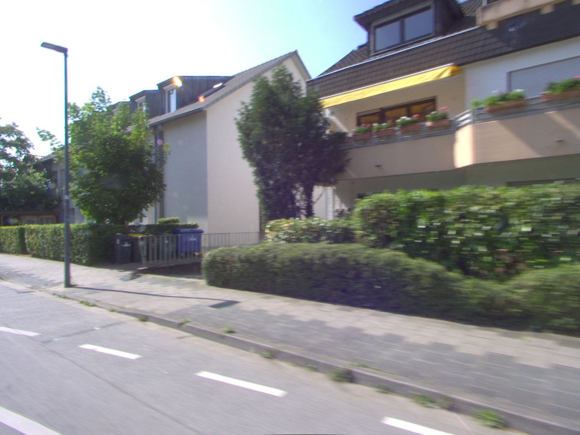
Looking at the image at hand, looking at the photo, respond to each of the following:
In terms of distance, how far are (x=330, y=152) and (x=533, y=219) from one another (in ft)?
21.1

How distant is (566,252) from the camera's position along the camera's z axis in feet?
16.0

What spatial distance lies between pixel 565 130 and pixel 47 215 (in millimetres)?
29194

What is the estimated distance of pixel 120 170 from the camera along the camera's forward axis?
1421 cm

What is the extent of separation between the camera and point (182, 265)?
12280mm

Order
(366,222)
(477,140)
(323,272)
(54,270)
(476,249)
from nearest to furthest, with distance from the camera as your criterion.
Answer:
(476,249) < (323,272) < (366,222) < (477,140) < (54,270)

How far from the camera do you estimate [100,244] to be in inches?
532

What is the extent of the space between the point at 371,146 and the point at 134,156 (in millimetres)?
9366

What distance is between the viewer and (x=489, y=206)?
18.1ft

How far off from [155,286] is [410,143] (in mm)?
7593

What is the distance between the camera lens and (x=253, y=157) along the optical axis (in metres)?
11.1

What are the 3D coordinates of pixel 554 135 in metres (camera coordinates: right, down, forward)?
(5.50, -1.64, 7.20)

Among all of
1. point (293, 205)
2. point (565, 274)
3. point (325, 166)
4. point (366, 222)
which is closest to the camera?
point (565, 274)

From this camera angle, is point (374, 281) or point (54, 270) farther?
point (54, 270)

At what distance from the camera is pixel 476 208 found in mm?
5598

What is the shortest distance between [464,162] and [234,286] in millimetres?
6198

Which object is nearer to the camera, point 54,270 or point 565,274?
point 565,274

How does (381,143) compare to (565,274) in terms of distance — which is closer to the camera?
(565,274)

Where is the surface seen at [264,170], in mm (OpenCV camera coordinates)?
(-730, -1326, 10547)

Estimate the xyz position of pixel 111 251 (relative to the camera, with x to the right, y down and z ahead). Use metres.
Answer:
(-6.81, 1.24, 13.93)

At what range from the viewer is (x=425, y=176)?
1121 centimetres

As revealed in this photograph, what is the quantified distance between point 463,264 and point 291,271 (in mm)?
3157

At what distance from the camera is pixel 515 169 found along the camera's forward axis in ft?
29.9
